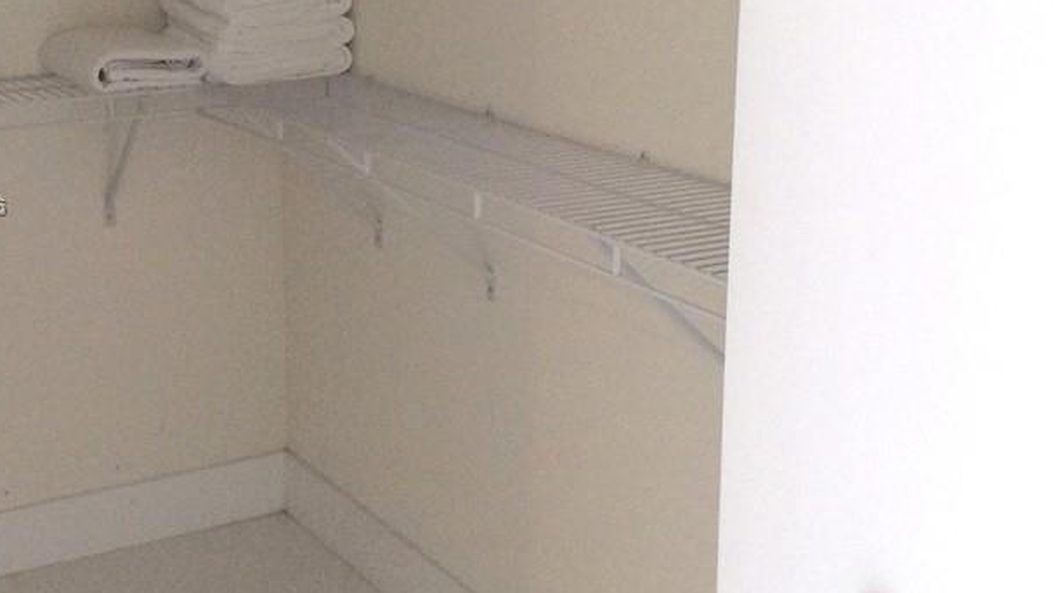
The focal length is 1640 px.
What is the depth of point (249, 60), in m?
3.13
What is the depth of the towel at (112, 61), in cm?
307.8
